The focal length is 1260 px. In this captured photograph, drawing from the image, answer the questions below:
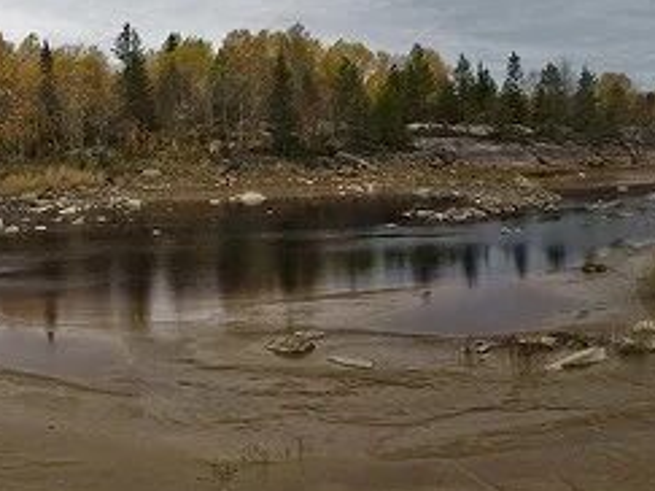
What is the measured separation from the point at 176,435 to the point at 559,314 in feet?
44.9

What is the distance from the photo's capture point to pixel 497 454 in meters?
18.9

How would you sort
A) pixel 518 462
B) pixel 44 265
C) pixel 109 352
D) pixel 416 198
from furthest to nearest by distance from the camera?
1. pixel 416 198
2. pixel 44 265
3. pixel 109 352
4. pixel 518 462

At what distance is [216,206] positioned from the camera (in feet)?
241

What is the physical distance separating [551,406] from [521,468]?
376 centimetres

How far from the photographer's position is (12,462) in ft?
65.6

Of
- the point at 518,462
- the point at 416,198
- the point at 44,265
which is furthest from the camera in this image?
the point at 416,198

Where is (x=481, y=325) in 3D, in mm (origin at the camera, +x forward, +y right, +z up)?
(31066, 3810, -1957)

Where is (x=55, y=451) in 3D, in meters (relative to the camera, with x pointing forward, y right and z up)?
(20.47, -4.00, -3.16)

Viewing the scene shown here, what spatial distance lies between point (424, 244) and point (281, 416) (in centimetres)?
2923

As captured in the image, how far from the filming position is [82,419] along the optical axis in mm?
22572

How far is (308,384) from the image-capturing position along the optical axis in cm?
2474

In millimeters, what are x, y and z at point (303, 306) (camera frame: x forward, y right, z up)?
(35115, -531, -1654)

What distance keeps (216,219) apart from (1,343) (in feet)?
112

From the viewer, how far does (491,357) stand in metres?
26.3

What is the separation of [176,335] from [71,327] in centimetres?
333

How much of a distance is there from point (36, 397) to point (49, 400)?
0.38 m

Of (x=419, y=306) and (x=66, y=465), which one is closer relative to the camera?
(x=66, y=465)

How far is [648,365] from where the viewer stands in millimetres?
24305

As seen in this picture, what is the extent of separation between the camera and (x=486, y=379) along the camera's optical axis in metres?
24.3

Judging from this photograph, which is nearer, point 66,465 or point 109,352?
point 66,465

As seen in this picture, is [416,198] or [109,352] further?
[416,198]

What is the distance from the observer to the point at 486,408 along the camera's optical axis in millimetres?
21886
